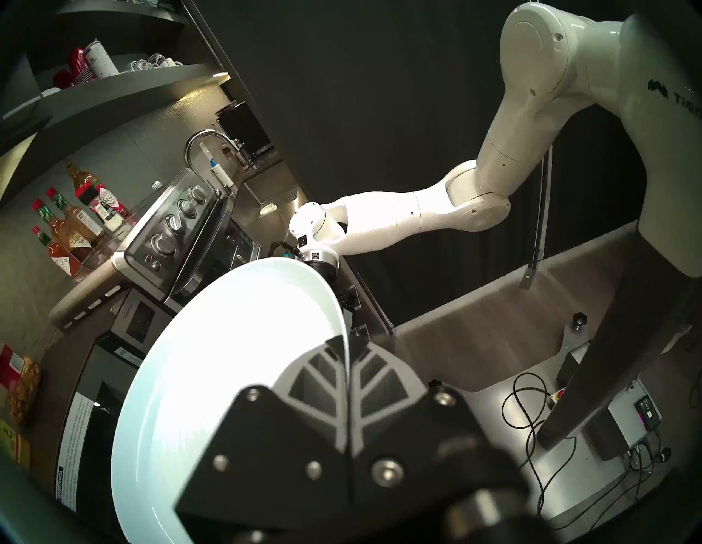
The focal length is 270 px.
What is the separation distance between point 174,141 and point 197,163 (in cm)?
17.0

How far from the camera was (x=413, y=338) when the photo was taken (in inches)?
55.26

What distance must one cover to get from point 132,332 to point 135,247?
155 millimetres

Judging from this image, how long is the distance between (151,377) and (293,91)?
2.207 feet

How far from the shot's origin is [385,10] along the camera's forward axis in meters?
0.519

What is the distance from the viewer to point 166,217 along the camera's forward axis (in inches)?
19.51

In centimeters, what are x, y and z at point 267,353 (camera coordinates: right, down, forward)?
(-5.0, 5.1, 16.1)

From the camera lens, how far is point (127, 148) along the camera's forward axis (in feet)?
3.109

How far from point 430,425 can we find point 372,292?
1.180m

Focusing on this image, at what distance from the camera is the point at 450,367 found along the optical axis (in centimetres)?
122.6

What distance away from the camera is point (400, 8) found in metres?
0.519

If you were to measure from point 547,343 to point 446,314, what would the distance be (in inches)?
19.64

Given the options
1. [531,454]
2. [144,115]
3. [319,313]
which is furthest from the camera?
[144,115]

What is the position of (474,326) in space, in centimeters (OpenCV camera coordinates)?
(64.0, 28.4, 131.9)

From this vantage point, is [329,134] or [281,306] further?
[329,134]

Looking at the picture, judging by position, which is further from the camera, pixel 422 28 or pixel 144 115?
pixel 144 115

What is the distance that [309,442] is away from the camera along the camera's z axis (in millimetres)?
61

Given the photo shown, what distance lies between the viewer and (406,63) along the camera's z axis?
610 millimetres

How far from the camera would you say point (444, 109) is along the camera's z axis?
0.703 m

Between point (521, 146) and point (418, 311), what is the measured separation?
114.7 centimetres

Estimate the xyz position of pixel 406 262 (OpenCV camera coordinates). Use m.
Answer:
(0.250, -0.033, 1.152)

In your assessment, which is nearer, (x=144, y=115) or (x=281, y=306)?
(x=281, y=306)

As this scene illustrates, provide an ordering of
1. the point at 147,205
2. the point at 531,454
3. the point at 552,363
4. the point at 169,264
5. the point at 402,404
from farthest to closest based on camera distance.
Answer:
1. the point at 552,363
2. the point at 531,454
3. the point at 147,205
4. the point at 169,264
5. the point at 402,404
